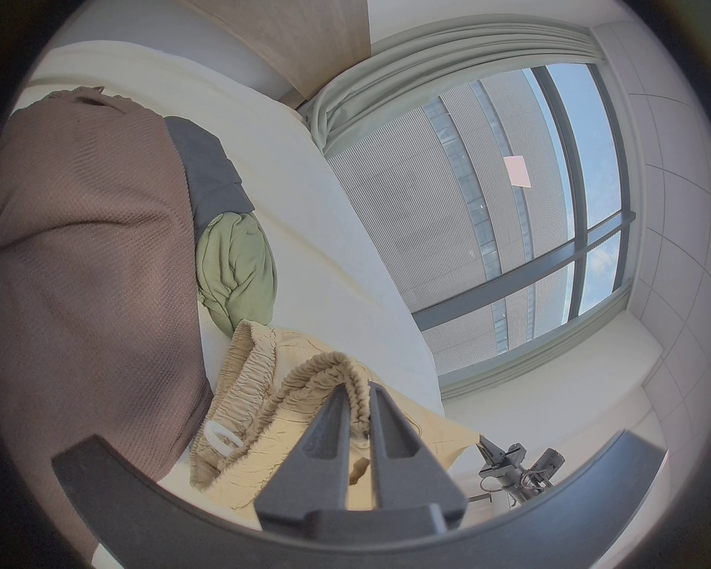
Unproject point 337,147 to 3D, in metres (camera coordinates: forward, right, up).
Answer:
(0.857, -0.090, 0.710)

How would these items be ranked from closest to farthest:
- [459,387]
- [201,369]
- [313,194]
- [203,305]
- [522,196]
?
[201,369]
[203,305]
[313,194]
[522,196]
[459,387]

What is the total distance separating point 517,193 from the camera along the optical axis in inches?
38.43

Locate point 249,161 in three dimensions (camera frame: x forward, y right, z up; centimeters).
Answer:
(27.3, -18.4, 21.6)

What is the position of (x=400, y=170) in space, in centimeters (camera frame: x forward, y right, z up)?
(101.2, 26.7, 67.7)

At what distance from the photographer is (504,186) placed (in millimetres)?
967

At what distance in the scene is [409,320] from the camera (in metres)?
1.101

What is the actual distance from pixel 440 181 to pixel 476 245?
499 mm

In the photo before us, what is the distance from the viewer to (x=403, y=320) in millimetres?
926

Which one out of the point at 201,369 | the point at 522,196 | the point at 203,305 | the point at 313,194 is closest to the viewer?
the point at 201,369

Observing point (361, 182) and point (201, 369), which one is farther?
point (361, 182)

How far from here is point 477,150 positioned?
898mm

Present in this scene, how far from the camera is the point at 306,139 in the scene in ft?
2.250

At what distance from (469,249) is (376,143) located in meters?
0.909

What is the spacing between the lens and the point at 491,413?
1.417m

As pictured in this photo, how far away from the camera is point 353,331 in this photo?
0.395 m

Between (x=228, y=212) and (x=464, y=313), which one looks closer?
(x=228, y=212)

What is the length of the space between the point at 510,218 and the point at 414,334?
1.041 metres

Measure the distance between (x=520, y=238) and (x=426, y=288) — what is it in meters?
0.811

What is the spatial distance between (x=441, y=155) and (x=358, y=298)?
1051 mm

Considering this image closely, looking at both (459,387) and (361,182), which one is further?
(459,387)

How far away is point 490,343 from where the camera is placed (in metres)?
1.490

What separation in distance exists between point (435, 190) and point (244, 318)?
4.004 feet
